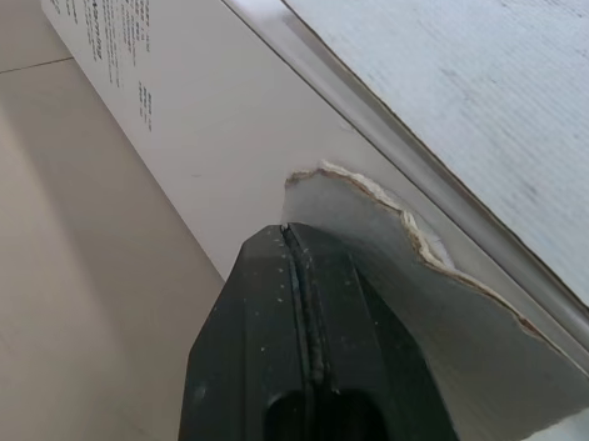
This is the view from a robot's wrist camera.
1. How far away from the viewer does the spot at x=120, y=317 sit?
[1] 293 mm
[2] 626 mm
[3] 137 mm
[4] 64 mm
[3] 137 mm
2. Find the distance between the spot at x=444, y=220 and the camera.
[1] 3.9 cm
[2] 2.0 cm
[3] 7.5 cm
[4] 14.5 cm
[3] 7.5 cm
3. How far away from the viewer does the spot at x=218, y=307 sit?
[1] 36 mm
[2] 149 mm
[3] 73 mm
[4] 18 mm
[3] 73 mm
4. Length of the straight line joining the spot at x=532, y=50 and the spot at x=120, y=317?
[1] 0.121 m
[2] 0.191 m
[1] 0.121 m
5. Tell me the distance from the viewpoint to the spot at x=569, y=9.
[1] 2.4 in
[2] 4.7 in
[2] 4.7 in
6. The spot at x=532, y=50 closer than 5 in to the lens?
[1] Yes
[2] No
[1] Yes
